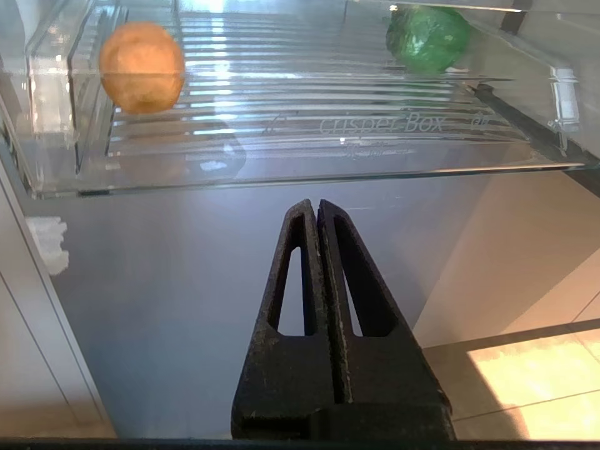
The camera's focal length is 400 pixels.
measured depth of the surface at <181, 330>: 63 centimeters
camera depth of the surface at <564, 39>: 40 centimeters
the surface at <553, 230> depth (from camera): 86 centimeters
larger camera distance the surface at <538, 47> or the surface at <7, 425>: The surface at <7, 425>
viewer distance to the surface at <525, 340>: 122 centimeters
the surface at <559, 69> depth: 40 centimeters
